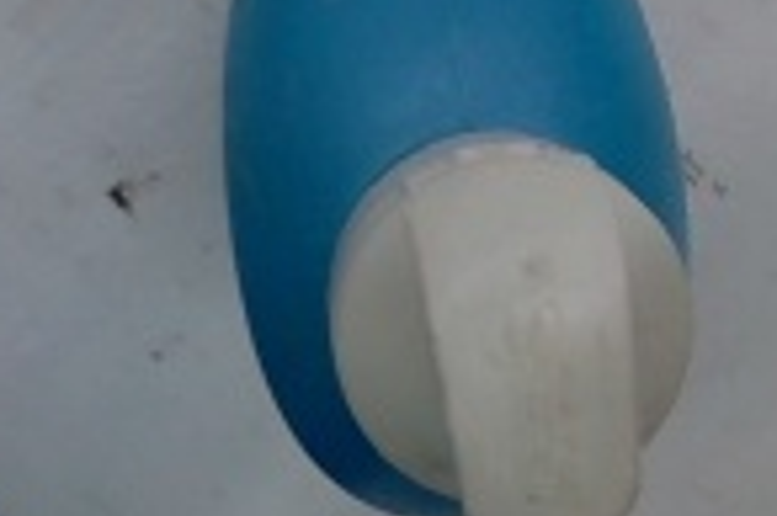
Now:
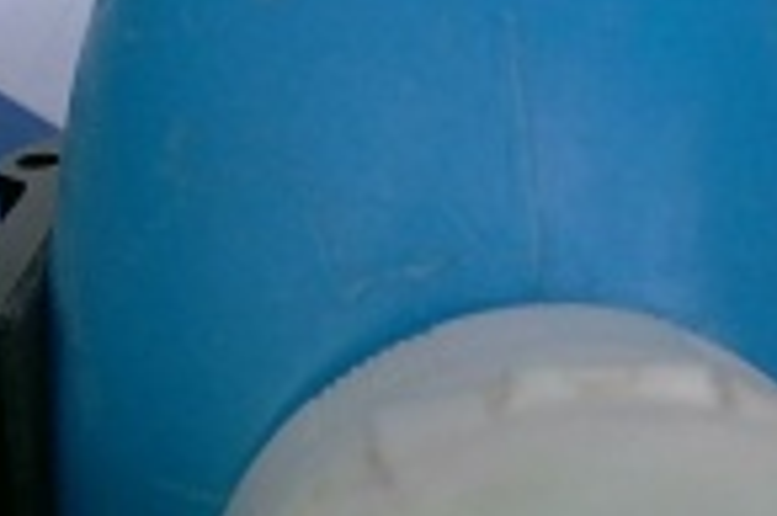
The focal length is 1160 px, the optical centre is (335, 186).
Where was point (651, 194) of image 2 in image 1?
moved
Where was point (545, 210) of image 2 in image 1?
moved
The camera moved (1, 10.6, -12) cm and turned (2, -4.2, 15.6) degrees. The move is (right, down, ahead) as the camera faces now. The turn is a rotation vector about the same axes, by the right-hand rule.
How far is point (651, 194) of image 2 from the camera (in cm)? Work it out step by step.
Same point in image 1: it moved, so can't triangulate
Depth by eye ≈ 7.5 cm
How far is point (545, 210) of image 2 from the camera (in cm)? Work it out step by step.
Same point in image 1: it moved, so can't triangulate
Depth by eye ≈ 7.3 cm
